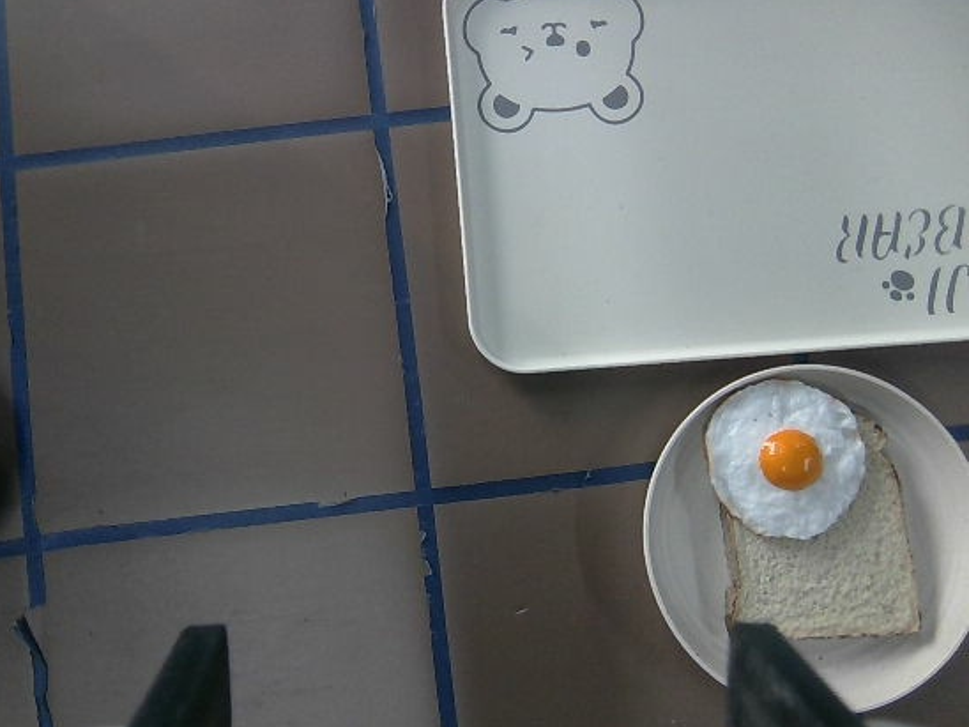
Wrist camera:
Treating the image as a 2D array with row 0 at the bottom, is the egg at (785, 455) in a lower-numbered row than the bread at (840, 582)?
Options: yes | no
Answer: no
To push the bread at (840, 582) toward the gripper, which side of it should your hand go on, left or right, as seen from the camera?
Options: left | right
Answer: right
With x growing to the right, is centre_x minus the bread at (840, 582)'s x less than zero?
Options: no | yes
Answer: yes
Would tapping the plate at (872, 671) from the right move it closer to the middle of the image?
Options: yes | no
Answer: yes
